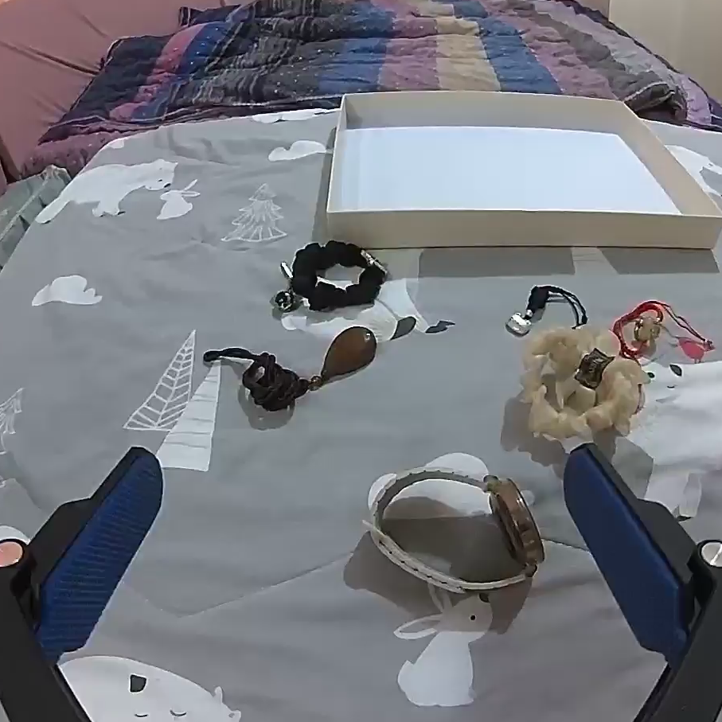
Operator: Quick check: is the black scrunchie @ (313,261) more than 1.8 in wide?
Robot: Yes.
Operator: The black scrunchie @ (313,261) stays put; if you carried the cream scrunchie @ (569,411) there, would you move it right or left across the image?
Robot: Left.
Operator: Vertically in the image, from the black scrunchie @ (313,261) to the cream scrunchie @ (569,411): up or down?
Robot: Down.
